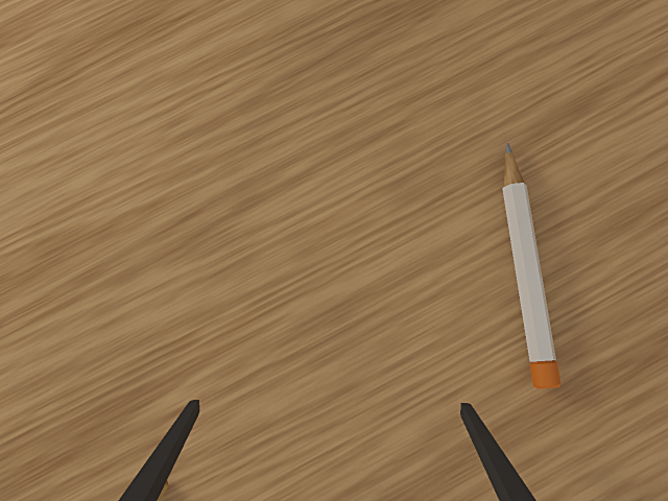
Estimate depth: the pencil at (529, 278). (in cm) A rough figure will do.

18 cm

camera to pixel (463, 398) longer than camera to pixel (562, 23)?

no

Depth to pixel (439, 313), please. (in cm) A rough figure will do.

19 cm

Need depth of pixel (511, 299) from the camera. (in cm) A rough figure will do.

19 cm

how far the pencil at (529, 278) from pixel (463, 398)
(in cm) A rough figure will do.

5 cm

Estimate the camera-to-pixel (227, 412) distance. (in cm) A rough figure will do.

19 cm

